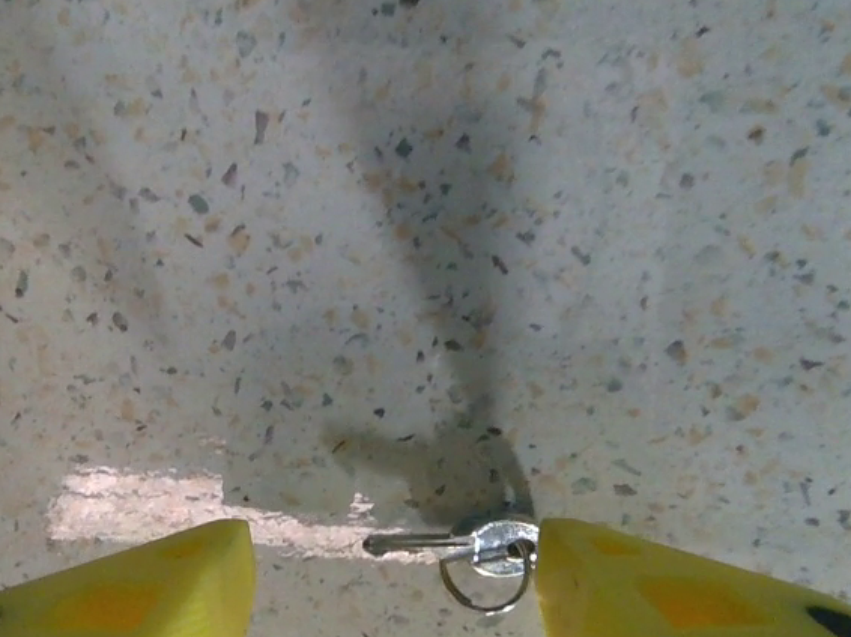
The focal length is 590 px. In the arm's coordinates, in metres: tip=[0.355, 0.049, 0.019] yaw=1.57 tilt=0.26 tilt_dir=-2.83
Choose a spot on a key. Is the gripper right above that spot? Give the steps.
Key: at (460, 541)
Spot straight below the gripper: (396, 516)
Offset right in the image ~ 0.012 m
Offset up in the image ~ -0.005 m
Image right, in the arm's axes = (cos(yaw), sin(yaw)) = (cos(1.57), sin(1.57)) = (0.001, 1.000)
Image up, in the arm's axes = (-sin(yaw), cos(yaw)) = (-1.000, 0.001)
Move = offset right * image right + offset up * image up = 0.012 * (0.001, 1.000) + (-0.005) * (-1.000, 0.001) = (0.005, 0.012) m
Target = tip + move = (0.355, 0.049) + (0.005, 0.012) = (0.360, 0.061) m
Distance to move = sqrt(0.005**2 + 0.012**2) = 0.013 m
Lined up (within 0.02 m)? 0.013 < 0.02, so yes
